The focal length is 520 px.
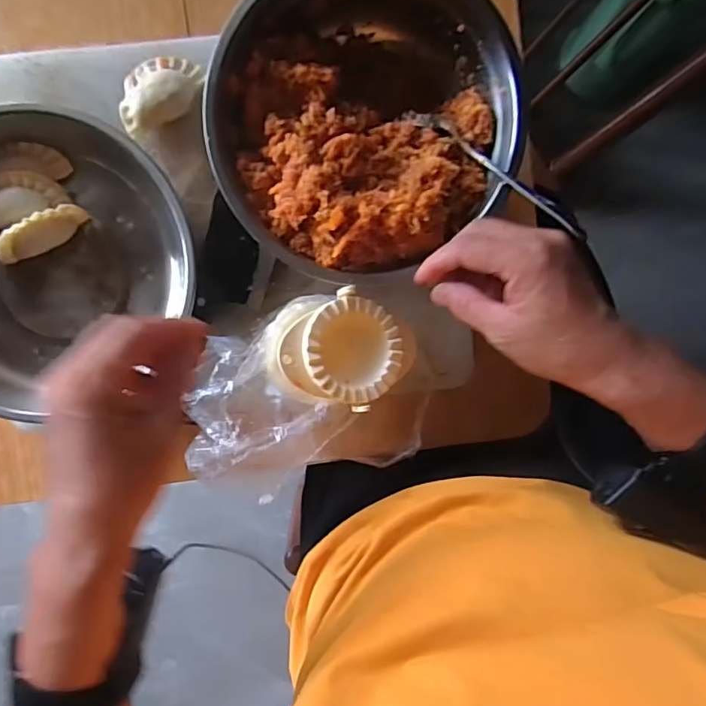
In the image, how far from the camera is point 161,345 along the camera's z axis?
0.270 meters

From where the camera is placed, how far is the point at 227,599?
3.243 ft

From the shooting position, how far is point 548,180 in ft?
3.259

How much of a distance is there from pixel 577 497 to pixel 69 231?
43.9 cm

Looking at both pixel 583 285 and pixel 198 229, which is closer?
pixel 583 285

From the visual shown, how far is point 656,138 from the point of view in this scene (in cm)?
105.1

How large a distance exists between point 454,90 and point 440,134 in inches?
2.17

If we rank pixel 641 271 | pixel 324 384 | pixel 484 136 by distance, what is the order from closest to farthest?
pixel 324 384 → pixel 484 136 → pixel 641 271

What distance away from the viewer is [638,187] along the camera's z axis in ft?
3.569

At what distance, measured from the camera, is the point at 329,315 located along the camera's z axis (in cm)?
38.2

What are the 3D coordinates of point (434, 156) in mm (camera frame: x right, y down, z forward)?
(56, -137, 400)

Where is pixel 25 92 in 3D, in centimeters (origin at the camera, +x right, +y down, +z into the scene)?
(-26.6, -20.8, 43.1)

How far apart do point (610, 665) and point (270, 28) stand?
0.454 meters

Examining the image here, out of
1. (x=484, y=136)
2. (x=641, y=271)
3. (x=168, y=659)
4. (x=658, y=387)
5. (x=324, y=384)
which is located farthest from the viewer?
(x=641, y=271)

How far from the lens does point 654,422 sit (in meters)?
0.307

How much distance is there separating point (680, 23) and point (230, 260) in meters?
0.793

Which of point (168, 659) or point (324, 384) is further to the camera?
point (168, 659)

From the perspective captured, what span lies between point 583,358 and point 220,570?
35.99 inches

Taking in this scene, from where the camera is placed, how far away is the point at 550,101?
0.945 meters

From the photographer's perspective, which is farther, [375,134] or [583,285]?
[375,134]

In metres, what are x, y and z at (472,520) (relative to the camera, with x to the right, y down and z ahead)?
(0.079, 0.113, 0.345)

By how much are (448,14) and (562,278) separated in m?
0.239

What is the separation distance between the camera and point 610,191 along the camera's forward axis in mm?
1137
